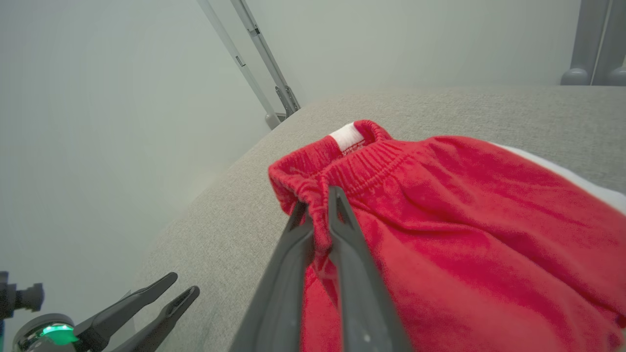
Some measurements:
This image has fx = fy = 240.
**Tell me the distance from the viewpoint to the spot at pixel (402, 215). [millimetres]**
roughly 146 mm

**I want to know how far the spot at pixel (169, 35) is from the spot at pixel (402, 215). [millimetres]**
roughly 778 mm

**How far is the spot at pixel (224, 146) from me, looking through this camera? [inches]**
roughly 32.3 in

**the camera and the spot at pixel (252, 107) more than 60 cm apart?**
yep

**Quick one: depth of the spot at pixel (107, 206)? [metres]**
roughly 0.560 m

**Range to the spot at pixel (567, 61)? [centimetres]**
roughly 42.3 cm

